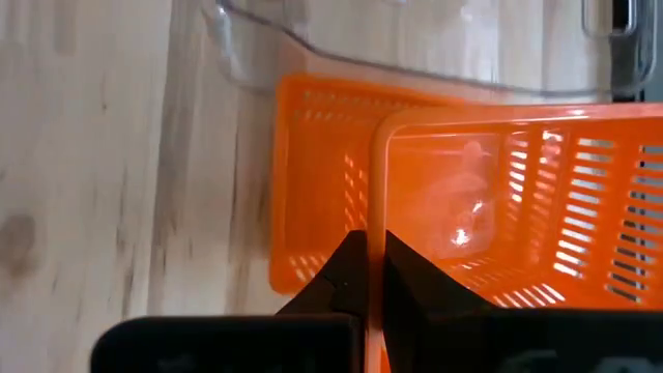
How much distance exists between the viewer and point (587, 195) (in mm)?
180

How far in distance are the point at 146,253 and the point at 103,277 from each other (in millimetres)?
25

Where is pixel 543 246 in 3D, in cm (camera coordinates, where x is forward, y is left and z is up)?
(19.5, -12.1, -3.5)

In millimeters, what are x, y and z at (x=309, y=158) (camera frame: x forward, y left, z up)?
(226, 19, 19)

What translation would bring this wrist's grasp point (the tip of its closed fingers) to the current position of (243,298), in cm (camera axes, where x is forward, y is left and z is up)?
(10.1, 6.9, -5.3)

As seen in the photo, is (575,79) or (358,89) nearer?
(358,89)

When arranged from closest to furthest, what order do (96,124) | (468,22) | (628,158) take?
(628,158) → (96,124) → (468,22)

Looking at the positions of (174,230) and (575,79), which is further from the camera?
(575,79)

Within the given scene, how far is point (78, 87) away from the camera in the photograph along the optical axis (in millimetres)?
187

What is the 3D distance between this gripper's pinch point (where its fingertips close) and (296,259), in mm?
120

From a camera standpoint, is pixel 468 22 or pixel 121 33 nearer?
pixel 121 33

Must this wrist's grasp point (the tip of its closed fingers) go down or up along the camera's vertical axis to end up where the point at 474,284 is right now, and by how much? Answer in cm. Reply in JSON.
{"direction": "down", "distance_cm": 3.6}

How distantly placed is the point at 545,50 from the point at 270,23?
0.840ft

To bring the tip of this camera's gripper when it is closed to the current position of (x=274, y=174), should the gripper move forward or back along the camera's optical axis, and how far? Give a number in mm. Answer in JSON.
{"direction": "forward", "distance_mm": 111}

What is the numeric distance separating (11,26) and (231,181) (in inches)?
5.53

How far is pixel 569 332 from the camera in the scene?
3.4 centimetres

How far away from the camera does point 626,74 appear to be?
0.344m

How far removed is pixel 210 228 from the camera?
20.6cm

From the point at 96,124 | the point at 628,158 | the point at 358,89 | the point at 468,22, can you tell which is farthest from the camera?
the point at 468,22

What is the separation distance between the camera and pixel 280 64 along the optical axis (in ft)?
0.742

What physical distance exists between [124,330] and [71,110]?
0.205 metres

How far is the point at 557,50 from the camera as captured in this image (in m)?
0.317

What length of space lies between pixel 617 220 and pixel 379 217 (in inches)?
6.37

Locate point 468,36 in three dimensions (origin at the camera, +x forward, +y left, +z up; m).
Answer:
(0.282, -0.112, 0.126)

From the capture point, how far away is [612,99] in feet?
1.112

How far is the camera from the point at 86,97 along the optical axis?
7.39 inches

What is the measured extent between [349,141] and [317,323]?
0.667 feet
